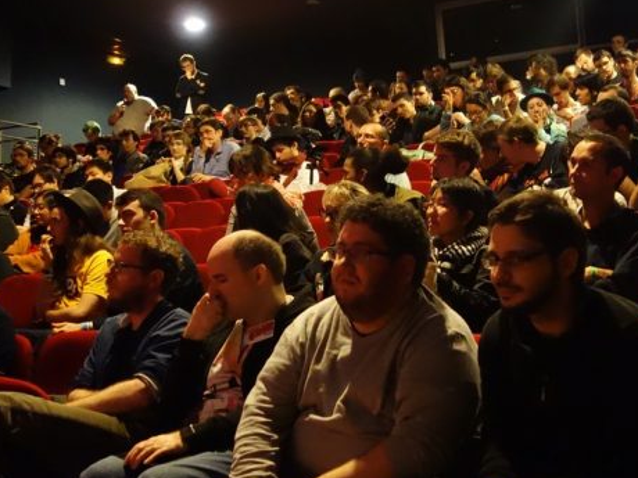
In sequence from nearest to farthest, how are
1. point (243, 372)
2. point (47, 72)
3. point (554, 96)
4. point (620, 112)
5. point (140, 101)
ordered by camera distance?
point (243, 372) < point (620, 112) < point (554, 96) < point (140, 101) < point (47, 72)

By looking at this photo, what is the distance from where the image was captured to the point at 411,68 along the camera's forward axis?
42.2 ft

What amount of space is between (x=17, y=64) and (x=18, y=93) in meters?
0.40

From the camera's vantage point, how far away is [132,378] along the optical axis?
2475 millimetres

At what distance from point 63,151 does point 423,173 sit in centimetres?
471

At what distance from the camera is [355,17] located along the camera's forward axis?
482 inches

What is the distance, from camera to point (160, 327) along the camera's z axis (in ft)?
8.48

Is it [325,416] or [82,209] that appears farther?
[82,209]

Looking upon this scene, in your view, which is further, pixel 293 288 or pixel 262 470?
pixel 293 288

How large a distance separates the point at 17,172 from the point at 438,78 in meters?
4.28

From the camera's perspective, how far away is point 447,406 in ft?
5.68

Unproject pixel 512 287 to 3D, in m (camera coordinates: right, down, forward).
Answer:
(0.35, 0.09, 1.67)

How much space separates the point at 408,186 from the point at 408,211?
2.76 meters

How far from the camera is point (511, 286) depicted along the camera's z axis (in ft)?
5.47

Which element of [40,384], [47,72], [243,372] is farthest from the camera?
[47,72]

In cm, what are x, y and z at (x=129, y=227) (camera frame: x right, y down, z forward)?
(-80, -5, 397)

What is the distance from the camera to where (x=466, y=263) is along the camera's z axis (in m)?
2.72

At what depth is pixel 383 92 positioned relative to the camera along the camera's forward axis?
31.7ft

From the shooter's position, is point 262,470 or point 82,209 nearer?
point 262,470

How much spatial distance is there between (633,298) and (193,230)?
283cm

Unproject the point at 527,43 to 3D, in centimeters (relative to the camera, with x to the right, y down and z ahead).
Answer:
(261, -244, 1136)

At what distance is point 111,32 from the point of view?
13203 millimetres

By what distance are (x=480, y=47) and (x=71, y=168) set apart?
560cm
